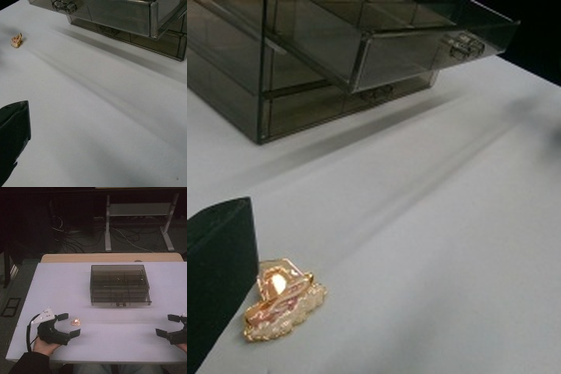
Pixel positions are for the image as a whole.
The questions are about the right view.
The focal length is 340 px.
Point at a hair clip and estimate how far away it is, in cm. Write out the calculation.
Pixel: (282, 302)
Edge pixels: (274, 339), (296, 267)
Size in the image = sqrt((296 - 274)^2 + (339 - 267)^2) = 75 px
Actual size ≈ 3.1 cm
Depth = focal length * actual size / size in the image = 340 * 3.1 / 75 = 14.1 cm
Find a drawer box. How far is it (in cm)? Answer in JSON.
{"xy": [318, 53], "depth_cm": 17.2}
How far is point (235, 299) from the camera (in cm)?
7.6
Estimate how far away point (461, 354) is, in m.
0.162
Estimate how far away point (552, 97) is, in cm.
50.6
